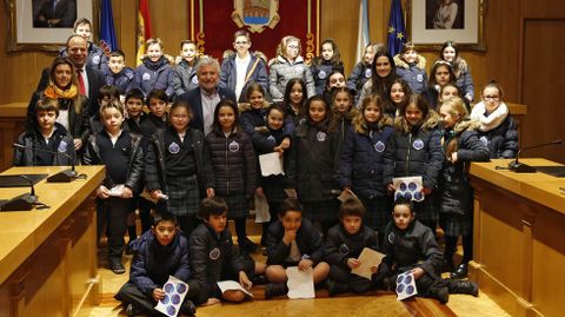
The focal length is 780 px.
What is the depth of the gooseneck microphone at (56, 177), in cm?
445.7
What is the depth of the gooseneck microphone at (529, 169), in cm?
481.2
